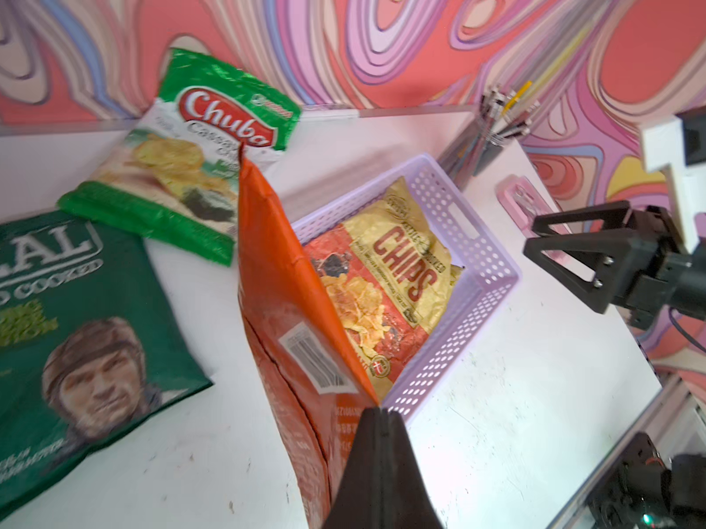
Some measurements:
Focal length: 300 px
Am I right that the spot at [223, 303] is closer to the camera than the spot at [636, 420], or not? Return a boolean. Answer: true
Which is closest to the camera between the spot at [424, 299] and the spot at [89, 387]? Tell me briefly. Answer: Pretty sure it's the spot at [89, 387].
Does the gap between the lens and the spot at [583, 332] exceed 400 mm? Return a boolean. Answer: true
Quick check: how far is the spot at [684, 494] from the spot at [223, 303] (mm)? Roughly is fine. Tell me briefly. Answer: It's about 654 mm.
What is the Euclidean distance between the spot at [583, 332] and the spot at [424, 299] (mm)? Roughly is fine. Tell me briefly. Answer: Estimated: 382 mm.
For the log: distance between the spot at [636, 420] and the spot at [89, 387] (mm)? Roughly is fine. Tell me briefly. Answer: I'd say 832 mm.
